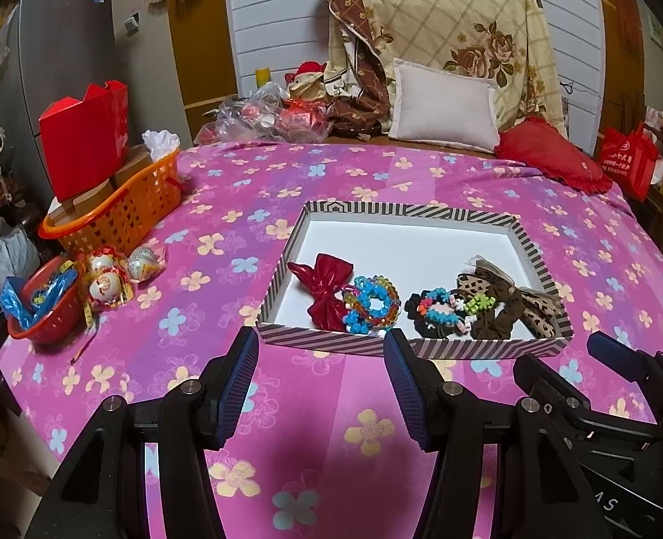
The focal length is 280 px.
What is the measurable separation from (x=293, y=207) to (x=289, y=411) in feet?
1.131

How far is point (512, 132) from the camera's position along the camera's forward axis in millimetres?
754

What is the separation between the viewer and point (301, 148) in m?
0.731

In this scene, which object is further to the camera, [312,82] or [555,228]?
[312,82]

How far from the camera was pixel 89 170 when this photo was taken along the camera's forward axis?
0.310 meters

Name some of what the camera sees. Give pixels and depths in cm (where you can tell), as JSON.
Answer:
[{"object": "leopard-print bow", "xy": [537, 314], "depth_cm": 25.3}, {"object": "plastic bag", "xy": [269, 116], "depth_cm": 87.0}, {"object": "red bowl", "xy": [47, 309]}, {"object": "striped tray", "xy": [408, 210], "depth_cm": 39.4}, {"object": "red bow", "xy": [326, 284], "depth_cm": 30.6}, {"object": "red box", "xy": [83, 139]}]

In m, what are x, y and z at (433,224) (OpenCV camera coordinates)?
(0.155, -0.067, 0.401)

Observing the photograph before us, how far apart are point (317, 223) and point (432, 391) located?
367 mm

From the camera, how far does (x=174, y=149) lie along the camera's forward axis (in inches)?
18.14

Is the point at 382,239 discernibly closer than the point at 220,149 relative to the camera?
Yes

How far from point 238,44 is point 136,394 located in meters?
1.362

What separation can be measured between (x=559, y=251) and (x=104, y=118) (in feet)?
2.605

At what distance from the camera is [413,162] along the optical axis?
2.011ft

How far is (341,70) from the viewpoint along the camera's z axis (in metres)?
0.871

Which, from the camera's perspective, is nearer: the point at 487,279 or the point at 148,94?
the point at 487,279

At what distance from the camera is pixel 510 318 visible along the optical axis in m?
0.249

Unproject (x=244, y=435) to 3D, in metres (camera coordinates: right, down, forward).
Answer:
(-0.073, 0.142, 0.201)

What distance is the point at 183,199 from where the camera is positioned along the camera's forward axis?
0.539 m
